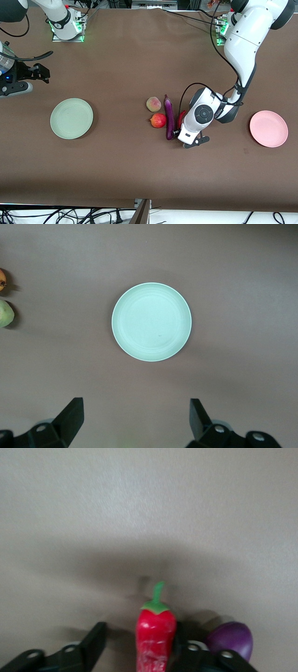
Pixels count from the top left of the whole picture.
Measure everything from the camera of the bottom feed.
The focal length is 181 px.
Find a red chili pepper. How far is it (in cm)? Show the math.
Position in the image: (155, 637)
Edge pixels: (136, 627), (176, 627)
Apparent size = 176 - 136 = 40 px
Real size ≈ 3.0 cm
Distance = focal length × real size / apparent size = 181 × 3.0 / 40 = 13.6 cm
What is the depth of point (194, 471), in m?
0.134
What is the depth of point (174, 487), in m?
0.135
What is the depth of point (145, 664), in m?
0.127
